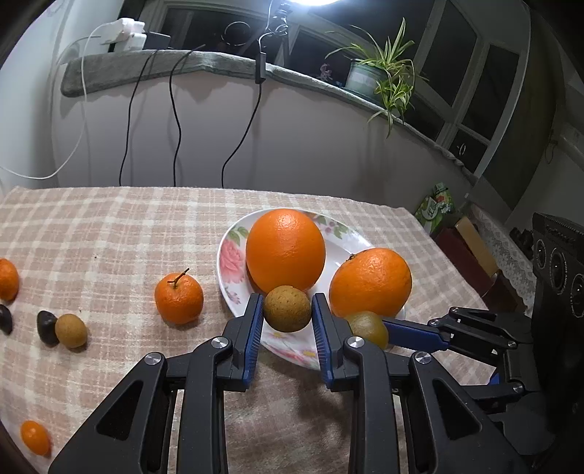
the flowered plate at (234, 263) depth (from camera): 18 cm.
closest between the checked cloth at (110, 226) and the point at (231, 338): The point at (231, 338).
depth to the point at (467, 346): 10 cm.
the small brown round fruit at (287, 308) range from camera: 11 cm.
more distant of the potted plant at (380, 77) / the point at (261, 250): The potted plant at (380, 77).
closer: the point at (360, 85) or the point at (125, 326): The point at (125, 326).
